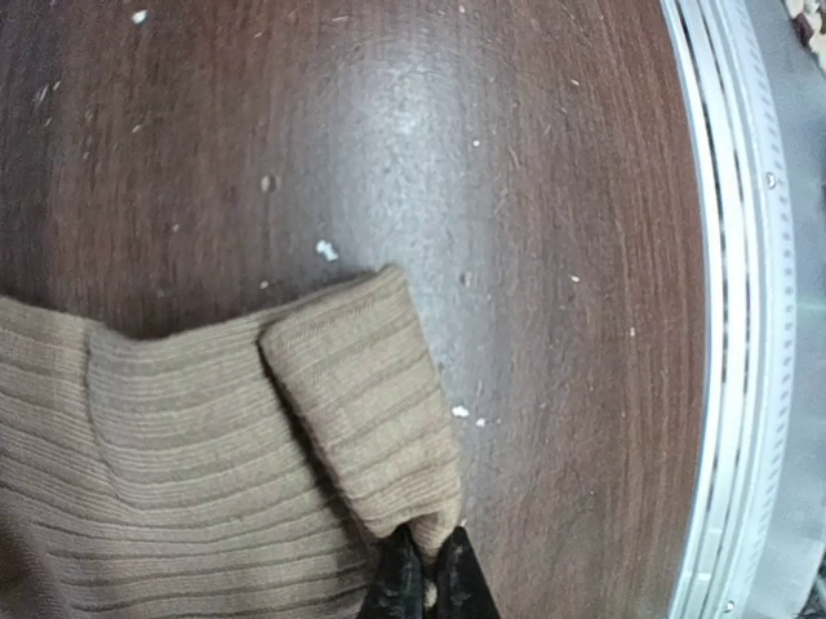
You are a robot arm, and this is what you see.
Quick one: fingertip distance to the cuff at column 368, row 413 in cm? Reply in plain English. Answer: approx 3.8 centimeters
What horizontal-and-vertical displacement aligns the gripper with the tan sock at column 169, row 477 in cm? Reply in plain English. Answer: Just 5.4 centimeters left and 2.6 centimeters up.
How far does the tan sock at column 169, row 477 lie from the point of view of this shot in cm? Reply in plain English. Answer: 7.5 centimeters from the camera.
